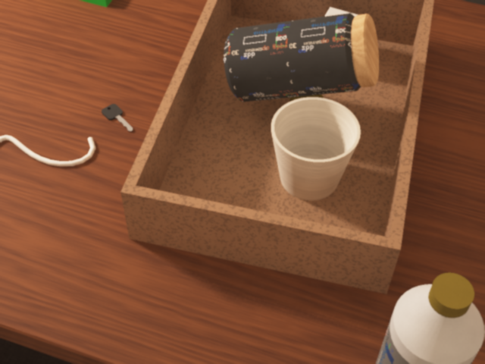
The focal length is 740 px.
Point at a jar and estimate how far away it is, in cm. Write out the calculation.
Pixel: (302, 58)
Edges: (224, 65), (377, 49)
Span in pixels = sqrt((377 - 224)^2 + (65 - 49)^2) = 154 px
Real span ≈ 16.2 cm
Depth = focal length * real span / span in pixels = 740 * 16.2 / 154 = 77.8 cm
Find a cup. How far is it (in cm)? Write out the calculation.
Pixel: (313, 139)
Edges: (286, 190), (329, 100)
Span in pixels = sqrt((329 - 286)^2 + (190 - 100)^2) = 100 px
Real span ≈ 10.4 cm
Depth = focal length * real span / span in pixels = 740 * 10.4 / 100 = 77.0 cm
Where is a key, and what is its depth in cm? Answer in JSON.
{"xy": [116, 114], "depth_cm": 85.3}
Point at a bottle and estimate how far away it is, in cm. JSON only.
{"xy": [434, 324], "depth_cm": 53.9}
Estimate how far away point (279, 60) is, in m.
0.76
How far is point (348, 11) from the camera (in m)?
0.92
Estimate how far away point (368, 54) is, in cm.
74.7
